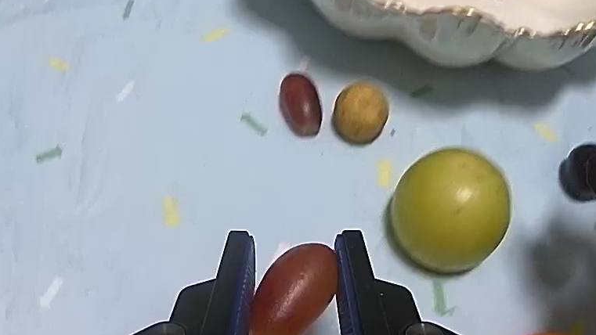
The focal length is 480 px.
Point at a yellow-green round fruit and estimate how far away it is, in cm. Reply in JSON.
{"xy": [449, 207], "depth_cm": 16.3}
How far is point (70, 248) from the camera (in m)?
0.184
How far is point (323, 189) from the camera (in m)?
0.210
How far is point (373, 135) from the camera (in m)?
0.221
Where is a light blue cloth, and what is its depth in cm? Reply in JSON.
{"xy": [110, 129], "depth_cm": 22.4}
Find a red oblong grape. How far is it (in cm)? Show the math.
Location: (297, 97)
Edges: (293, 72), (306, 136)
Apparent size = √((306 - 293)² + (136 - 72)²) = 65 px
Physical size ≈ 3.2 cm
Distance = focal length · physical size / apparent size = 480 · 3.2 / 65 = 23.6 cm
